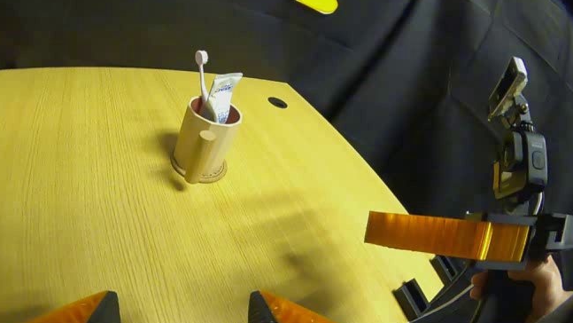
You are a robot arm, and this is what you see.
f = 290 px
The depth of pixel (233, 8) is 53.7 cm.
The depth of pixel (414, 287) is 42.8 cm.
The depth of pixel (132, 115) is 43.7 cm.
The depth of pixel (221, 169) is 43.8 cm.
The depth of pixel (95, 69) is 48.8 cm.
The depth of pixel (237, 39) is 61.9 cm.
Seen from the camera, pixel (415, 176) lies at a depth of 92.7 cm.
